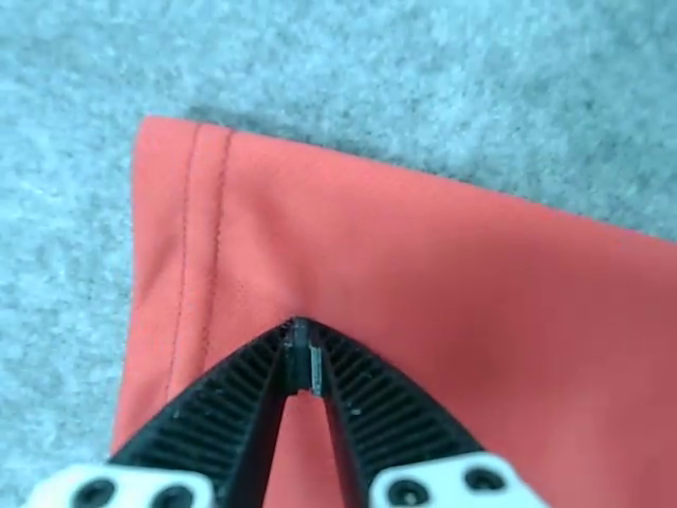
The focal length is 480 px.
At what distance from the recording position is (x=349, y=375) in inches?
4.12

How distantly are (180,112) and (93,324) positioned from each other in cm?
6.2

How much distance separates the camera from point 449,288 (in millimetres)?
125

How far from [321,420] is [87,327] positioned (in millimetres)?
69

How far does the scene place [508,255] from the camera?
122mm

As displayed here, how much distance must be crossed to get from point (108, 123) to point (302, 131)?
0.155 ft

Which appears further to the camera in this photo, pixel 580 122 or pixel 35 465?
pixel 35 465

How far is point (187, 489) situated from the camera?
0.075 metres

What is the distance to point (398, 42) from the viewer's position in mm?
117

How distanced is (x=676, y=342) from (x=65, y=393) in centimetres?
16.8

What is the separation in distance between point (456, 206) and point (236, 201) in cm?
5.4

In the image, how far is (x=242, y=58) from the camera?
0.381 ft

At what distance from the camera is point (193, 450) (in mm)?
86

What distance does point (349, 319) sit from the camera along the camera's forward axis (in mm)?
127

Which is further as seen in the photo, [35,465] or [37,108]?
[35,465]

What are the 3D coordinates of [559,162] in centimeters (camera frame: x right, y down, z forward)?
(6.0, -2.3, 12.6)

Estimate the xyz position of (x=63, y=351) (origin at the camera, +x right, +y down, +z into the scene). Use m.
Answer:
(-0.073, 0.028, 0.134)

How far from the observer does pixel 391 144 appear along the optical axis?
12.3 centimetres

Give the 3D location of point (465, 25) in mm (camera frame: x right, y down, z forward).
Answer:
(33, -54, 116)

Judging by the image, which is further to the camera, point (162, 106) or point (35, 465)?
point (35, 465)

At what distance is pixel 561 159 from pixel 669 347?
0.058 metres
